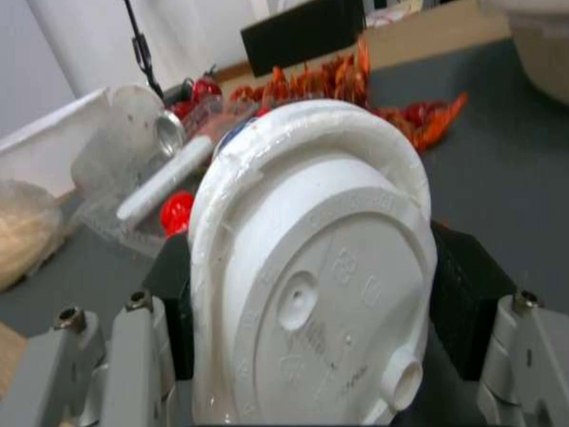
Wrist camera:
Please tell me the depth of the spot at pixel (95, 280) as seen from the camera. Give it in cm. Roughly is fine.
29
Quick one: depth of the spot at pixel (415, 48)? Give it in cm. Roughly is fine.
44
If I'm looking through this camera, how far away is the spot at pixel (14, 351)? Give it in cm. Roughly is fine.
26
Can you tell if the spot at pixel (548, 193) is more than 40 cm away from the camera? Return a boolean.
false
